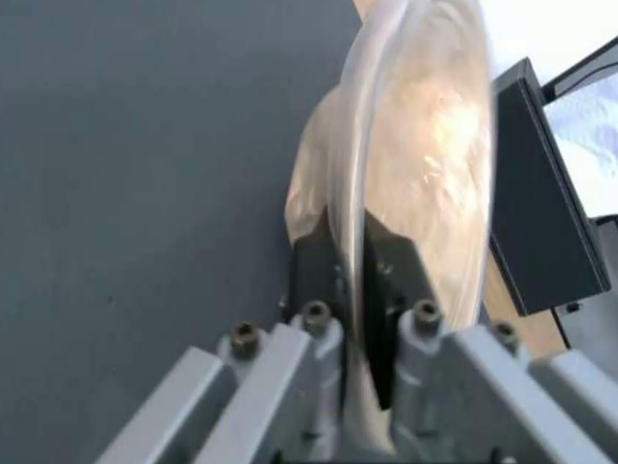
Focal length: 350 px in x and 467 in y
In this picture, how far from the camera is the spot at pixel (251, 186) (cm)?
Roughly 18.5cm.
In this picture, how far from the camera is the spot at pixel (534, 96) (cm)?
Roughly 34.1cm.
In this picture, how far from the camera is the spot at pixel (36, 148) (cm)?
Roughly 12.3cm.
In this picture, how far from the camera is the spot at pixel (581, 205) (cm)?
Roughly 36.9cm.
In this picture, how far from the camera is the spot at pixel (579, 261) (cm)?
Roughly 35.8cm.
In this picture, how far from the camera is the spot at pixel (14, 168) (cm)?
Roughly 11.7cm.
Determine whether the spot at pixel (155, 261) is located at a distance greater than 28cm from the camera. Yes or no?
No.
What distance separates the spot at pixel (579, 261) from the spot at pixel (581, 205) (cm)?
Roughly 4.7cm.
